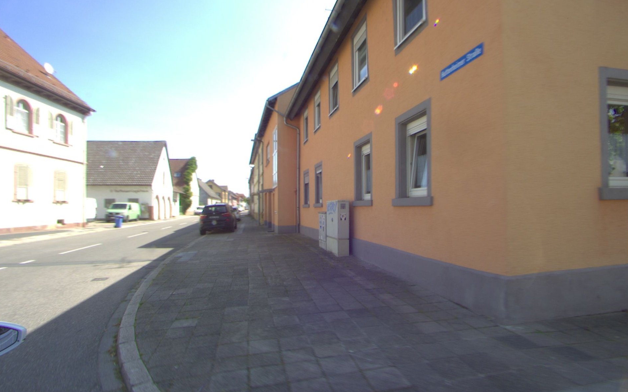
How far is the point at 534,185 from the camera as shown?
3866 mm

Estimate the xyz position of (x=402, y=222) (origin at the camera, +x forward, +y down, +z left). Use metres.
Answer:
(6.05, 0.47, -1.66)

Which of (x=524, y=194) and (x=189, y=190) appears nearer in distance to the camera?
(x=524, y=194)

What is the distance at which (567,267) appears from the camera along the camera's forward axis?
3.93m

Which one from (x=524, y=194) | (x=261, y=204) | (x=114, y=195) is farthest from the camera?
(x=114, y=195)

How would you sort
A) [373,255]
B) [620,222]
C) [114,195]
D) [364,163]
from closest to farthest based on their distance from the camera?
1. [620,222]
2. [373,255]
3. [364,163]
4. [114,195]

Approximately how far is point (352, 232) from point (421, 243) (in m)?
3.50

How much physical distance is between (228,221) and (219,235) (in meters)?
1.20

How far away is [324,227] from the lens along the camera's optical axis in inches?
383

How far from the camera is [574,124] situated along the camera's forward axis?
4.04 metres

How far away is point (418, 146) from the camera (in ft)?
20.5

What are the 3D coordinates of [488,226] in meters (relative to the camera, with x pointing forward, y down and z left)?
(4.02, 0.37, -2.17)

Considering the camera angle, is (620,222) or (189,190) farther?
(189,190)

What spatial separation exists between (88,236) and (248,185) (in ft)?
137

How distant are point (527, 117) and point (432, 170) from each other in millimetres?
1504

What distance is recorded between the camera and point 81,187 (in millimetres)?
23304

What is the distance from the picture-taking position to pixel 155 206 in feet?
130

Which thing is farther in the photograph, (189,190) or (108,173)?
(189,190)

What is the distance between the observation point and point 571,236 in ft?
13.0

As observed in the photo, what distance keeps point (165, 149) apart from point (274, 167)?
1229 inches

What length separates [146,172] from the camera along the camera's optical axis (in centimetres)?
3839

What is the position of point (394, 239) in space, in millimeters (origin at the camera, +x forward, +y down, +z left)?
(6357, 828, -1587)

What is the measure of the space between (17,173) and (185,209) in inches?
1766
